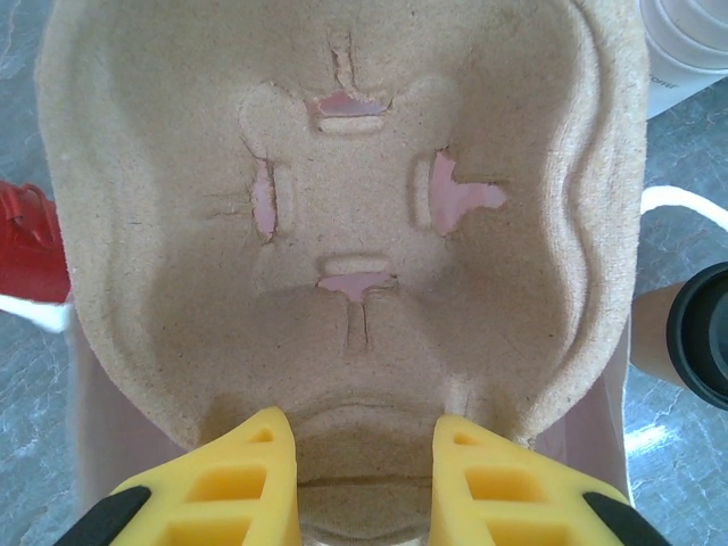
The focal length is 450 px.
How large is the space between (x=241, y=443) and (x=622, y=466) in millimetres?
359

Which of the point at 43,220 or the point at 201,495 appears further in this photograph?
the point at 43,220

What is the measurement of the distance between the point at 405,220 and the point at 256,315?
45 mm

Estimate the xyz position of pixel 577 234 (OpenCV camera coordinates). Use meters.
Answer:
(0.039, -0.007, 0.080)

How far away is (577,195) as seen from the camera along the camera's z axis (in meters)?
0.078

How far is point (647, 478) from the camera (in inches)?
13.23

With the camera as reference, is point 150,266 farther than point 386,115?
No

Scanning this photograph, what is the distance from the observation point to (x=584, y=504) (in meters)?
0.059

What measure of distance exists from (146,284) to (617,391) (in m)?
0.360

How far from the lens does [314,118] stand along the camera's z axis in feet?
0.361

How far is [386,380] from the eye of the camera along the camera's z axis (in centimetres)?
9.2

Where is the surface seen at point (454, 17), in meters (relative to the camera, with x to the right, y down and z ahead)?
(0.019, -0.051, 0.089)

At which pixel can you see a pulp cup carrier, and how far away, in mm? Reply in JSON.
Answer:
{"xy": [341, 216], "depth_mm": 116}

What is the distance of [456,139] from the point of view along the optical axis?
10.8 cm

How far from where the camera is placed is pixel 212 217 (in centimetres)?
10.3

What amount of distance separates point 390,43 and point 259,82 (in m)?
0.031

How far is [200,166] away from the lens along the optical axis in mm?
99
